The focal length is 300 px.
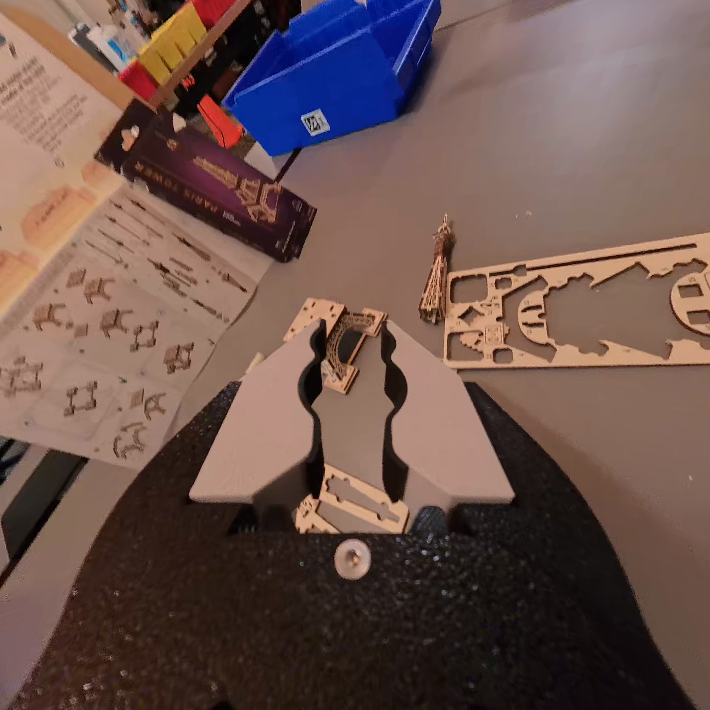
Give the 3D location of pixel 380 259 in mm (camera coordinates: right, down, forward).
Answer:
(27, -101, 312)

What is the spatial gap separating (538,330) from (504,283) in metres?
0.05

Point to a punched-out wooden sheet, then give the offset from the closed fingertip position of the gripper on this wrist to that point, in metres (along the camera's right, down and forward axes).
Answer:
(576,318), offset (0.151, -0.010, 0.051)

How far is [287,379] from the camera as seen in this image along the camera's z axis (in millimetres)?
96

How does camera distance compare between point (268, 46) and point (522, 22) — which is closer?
point (522, 22)

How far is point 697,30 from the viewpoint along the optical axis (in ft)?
0.86

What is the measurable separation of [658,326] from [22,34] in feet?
1.96

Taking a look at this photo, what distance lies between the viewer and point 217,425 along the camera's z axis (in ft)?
0.26

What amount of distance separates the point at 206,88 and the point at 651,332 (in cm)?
213.9

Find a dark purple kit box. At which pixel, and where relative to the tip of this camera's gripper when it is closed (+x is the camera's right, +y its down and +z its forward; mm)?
(215,188), offset (-160, -176, 189)

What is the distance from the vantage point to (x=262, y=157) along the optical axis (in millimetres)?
576

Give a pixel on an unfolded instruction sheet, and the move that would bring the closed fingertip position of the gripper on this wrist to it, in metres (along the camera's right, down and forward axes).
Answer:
(115, 307), offset (-0.246, -0.034, 0.154)

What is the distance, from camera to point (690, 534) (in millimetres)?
140

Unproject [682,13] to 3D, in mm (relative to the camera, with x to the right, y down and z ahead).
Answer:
(307, -321, 280)

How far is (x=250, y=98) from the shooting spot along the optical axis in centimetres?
45.5

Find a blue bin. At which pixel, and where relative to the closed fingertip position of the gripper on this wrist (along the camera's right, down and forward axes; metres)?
[326,77], offset (-0.037, -0.353, 0.241)

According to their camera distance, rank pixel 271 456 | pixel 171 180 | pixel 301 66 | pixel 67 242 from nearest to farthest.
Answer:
pixel 271 456 → pixel 67 242 → pixel 171 180 → pixel 301 66

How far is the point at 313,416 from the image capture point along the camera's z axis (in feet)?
0.27

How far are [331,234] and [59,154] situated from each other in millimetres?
284

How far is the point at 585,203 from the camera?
238mm

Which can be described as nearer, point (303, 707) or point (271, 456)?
point (303, 707)
